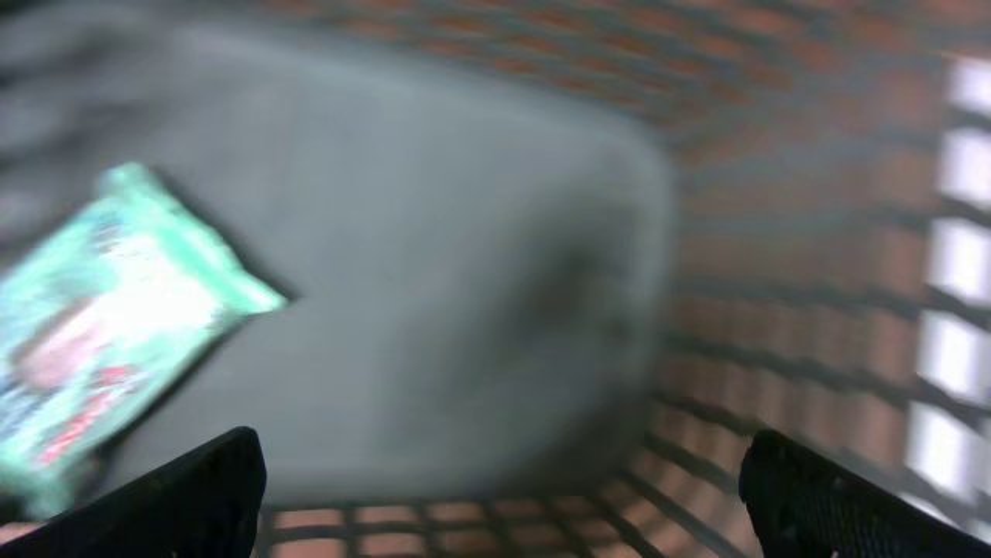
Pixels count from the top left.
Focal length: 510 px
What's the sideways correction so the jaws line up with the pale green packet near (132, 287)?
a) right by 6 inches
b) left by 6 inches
b)

